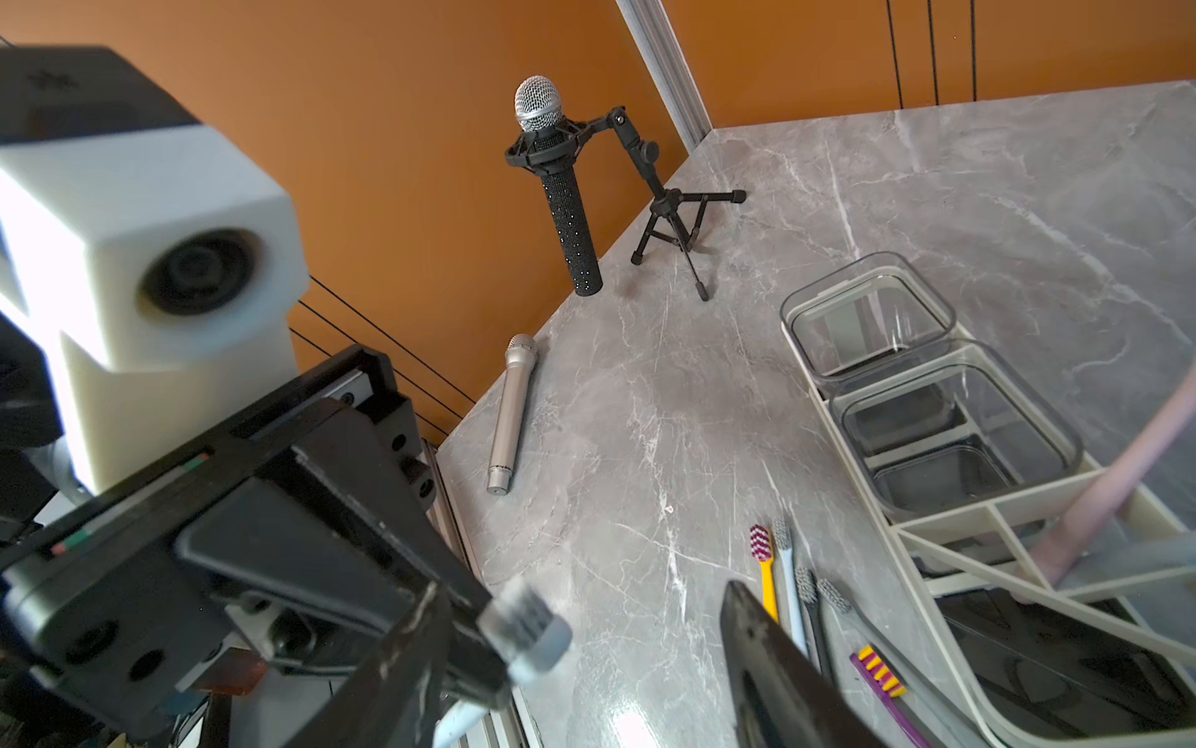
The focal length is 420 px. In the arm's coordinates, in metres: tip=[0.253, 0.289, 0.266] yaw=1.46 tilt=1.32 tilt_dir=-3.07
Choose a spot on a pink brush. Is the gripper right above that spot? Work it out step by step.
Pink brush: pixel (1073, 536)
Spot straight below the gripper: (838, 745)
Error right in the image ≈ 0.121 m
Error up in the image ≈ 0.042 m
Image right, in the arm's axes = (cos(yaw), sin(yaw)) = (cos(1.46), sin(1.46)) = (0.111, 0.994)
Image up, in the arm's axes = (-sin(yaw), cos(yaw)) = (-0.994, 0.111)
Move = error right × image right + error up × image up = 0.121 × (0.111, 0.994) + 0.042 × (-0.994, 0.111) = (-0.028, 0.125) m
Goal = tip + move = (0.253, 0.289) + (-0.028, 0.125) = (0.225, 0.414) m
Length of the move = √((-0.028)² + 0.125²) = 0.128 m
Lined up (within 0.02 m)? 0.128 ≥ 0.02, so no
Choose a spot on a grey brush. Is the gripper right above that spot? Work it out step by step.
Grey brush: pixel (932, 699)
Spot straight below the gripper: (838, 745)
Error right in the image ≈ 0.053 m
Error up in the image ≈ 0.015 m
Image right, in the arm's axes = (cos(yaw), sin(yaw)) = (cos(1.46), sin(1.46)) = (0.111, 0.994)
Image up, in the arm's axes = (-sin(yaw), cos(yaw)) = (-0.994, 0.111)
Move = error right × image right + error up × image up = 0.053 × (0.111, 0.994) + 0.015 × (-0.994, 0.111) = (-0.009, 0.054) m
Goal = tip + move = (0.253, 0.289) + (-0.009, 0.054) = (0.244, 0.343) m
Length of the move = √((-0.009)² + 0.054²) = 0.055 m
Lined up (within 0.02 m)? 0.055 ≥ 0.02, so no
